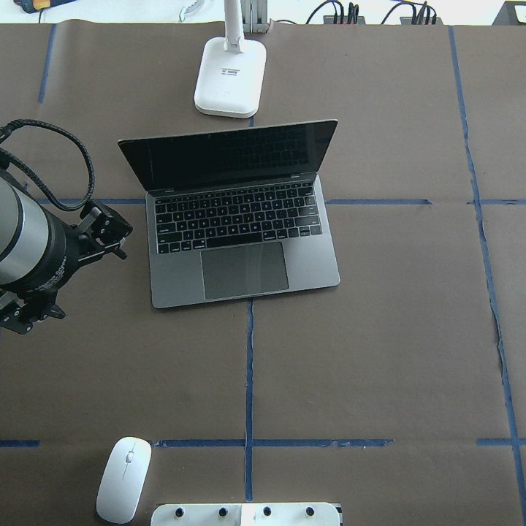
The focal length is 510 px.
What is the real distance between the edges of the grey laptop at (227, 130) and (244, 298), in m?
0.31
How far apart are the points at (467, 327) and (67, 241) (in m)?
0.64
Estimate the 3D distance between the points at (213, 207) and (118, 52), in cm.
40.3
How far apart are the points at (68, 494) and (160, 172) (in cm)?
52.6
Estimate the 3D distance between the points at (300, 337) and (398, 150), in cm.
39.6
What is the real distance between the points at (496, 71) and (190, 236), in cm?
68.4
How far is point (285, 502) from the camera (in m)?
0.71
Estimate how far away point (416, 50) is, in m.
1.02
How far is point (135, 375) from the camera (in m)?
0.79
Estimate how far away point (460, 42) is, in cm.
102.7
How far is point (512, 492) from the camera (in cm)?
73.6
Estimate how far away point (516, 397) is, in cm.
78.7
